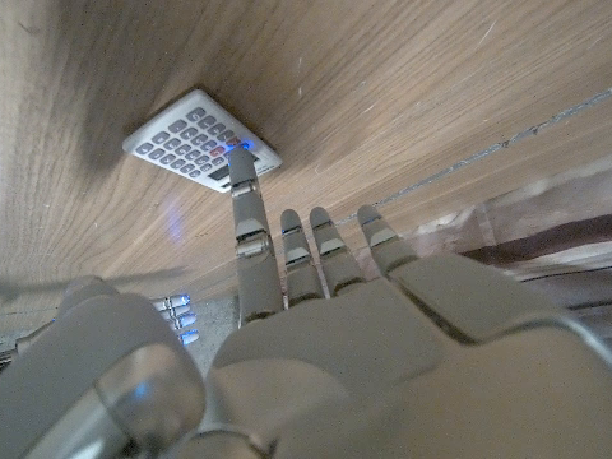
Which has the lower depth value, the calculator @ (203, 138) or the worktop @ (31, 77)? the worktop
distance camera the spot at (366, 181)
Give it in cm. 29.3 centimetres
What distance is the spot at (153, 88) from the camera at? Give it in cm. 12.2 centimetres
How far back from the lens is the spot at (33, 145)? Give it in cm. 13.0 centimetres
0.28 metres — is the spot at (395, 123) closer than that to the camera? yep
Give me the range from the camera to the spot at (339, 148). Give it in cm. 21.6 centimetres
